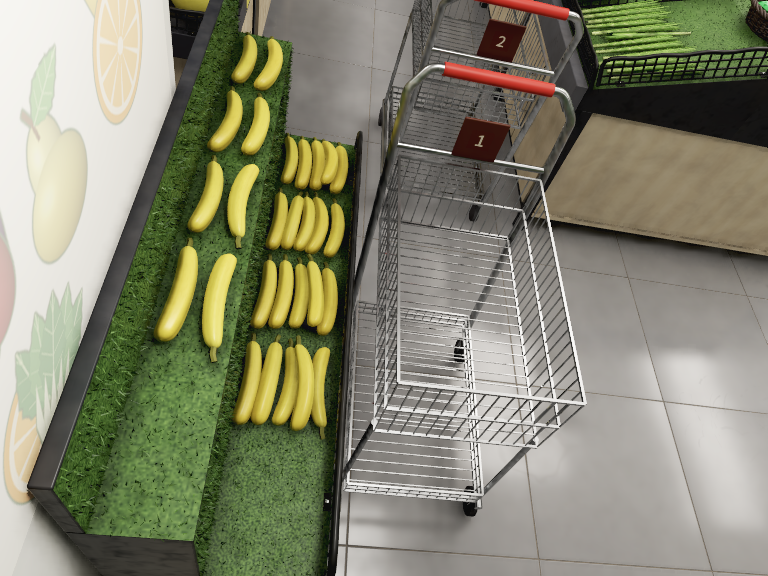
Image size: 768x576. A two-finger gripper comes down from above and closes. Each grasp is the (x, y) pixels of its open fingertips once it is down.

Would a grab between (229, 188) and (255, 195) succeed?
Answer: Yes

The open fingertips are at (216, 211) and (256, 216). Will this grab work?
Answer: No

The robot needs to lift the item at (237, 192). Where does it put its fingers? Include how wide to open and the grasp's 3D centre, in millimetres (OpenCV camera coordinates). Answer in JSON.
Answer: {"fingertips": [[224, 206], [249, 209]], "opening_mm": 43, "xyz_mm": [-259, -141, 1041]}

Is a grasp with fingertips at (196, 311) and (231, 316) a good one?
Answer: Yes

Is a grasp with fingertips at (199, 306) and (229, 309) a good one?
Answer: Yes

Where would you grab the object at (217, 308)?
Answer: [[196, 306], [231, 310]]

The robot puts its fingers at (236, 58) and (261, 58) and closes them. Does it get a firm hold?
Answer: Yes

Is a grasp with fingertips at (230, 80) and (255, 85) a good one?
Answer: No

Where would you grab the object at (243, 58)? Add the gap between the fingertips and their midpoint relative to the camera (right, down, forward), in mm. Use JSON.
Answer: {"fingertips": [[236, 60], [260, 65]], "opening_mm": 52, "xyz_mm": [-295, -489, 1287]}

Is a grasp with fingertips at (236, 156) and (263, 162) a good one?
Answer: No

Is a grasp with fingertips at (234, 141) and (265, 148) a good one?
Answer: No

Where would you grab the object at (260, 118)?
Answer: [[247, 127], [273, 132]]

